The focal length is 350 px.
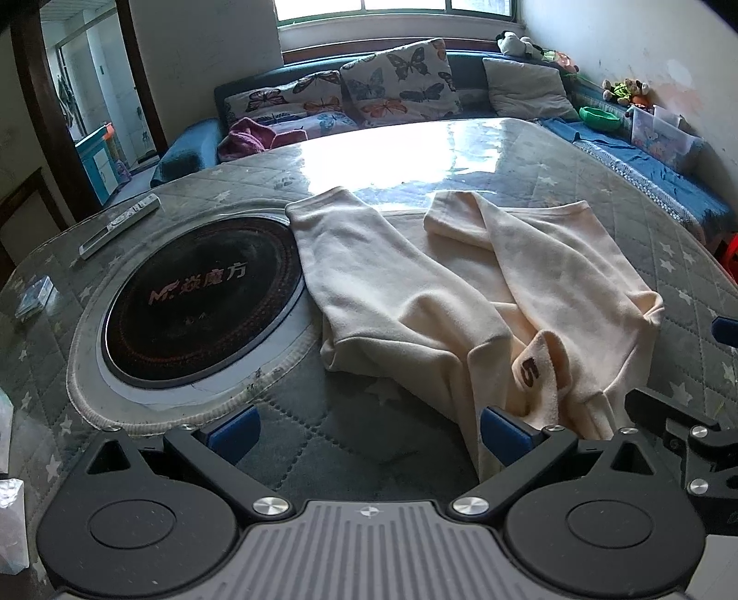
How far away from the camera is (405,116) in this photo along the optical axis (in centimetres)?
155.1

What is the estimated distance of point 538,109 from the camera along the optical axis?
1612 millimetres

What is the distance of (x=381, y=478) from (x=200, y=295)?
0.237 meters

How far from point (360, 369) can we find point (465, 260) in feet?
0.454

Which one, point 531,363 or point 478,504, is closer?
point 478,504

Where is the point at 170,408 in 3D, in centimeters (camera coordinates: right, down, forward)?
(-15.0, 6.3, 21.7)

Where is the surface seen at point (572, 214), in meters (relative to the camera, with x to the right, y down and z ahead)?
(0.218, -0.120, 0.314)

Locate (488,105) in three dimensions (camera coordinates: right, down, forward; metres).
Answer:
(0.735, -1.384, 1.751)

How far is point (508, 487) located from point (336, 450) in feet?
0.451

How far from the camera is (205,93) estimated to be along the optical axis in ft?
4.825

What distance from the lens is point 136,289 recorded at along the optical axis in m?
0.317

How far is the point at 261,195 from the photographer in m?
0.413

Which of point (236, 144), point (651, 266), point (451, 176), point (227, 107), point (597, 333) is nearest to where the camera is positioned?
point (597, 333)

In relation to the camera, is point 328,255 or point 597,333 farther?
point 328,255

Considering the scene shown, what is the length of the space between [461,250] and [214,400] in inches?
9.29

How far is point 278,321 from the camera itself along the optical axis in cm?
26.5

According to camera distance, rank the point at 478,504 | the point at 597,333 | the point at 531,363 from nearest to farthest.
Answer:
the point at 478,504 < the point at 531,363 < the point at 597,333

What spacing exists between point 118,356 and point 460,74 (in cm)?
223.1

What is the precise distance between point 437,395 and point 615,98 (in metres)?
2.496

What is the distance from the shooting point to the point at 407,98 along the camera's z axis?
1.581 meters

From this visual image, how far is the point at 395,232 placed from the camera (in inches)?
12.23

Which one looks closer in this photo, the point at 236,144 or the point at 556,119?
the point at 236,144

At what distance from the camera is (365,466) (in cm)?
18.2
